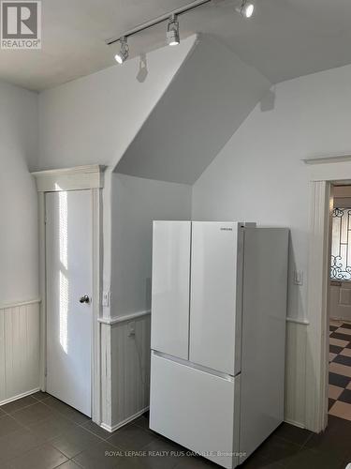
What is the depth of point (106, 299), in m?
2.79
